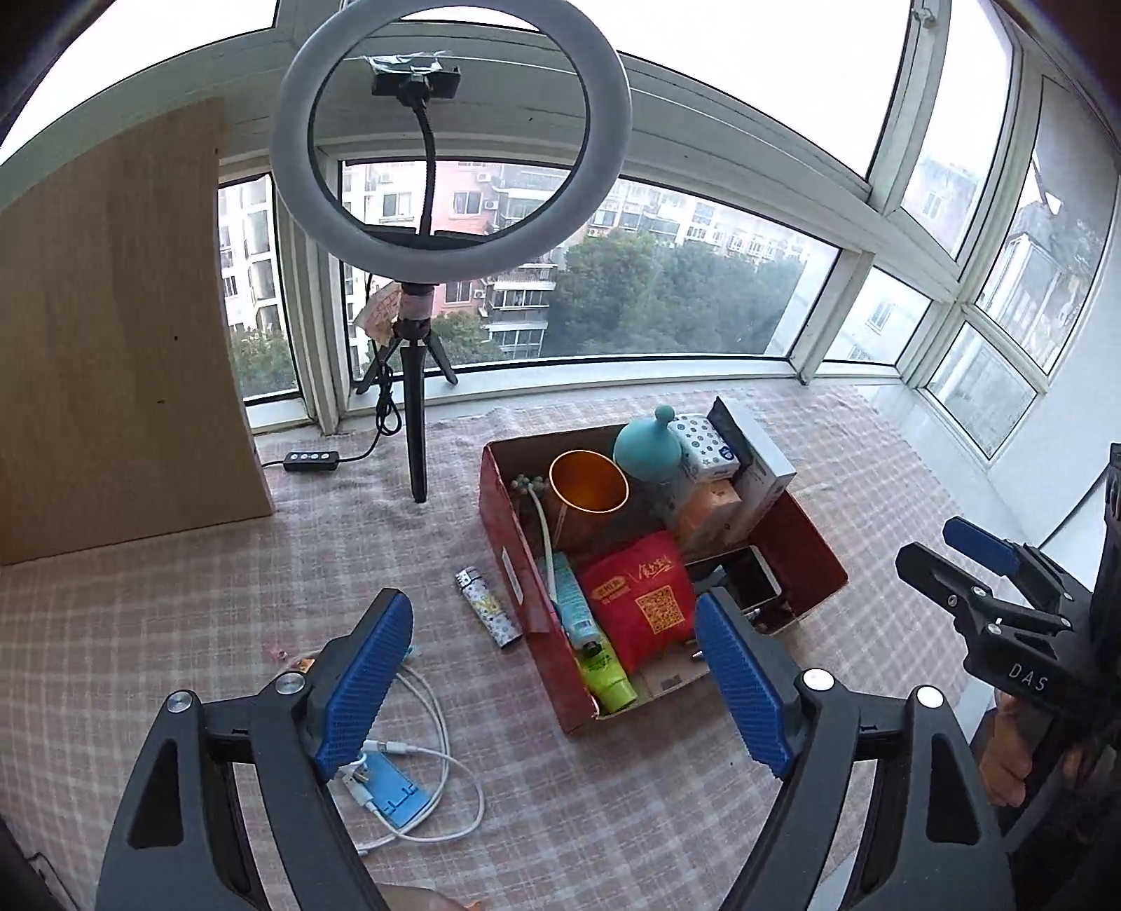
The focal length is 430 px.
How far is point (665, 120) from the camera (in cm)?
31.9
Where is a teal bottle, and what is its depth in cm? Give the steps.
Pixel: (648, 450)
Edges: (640, 418), (652, 482)
Size in the image = sqrt((652 - 640)^2 + (482 - 418)^2) = 65 px
Actual size ≈ 6.0 cm
Depth = focal length * actual size / size in the image = 430 * 6.0 / 65 = 39.7 cm
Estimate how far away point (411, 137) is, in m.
0.276
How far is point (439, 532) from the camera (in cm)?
41.7
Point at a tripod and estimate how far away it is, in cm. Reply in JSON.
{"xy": [414, 333], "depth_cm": 36.3}
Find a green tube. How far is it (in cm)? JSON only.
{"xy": [601, 672], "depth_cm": 32.7}
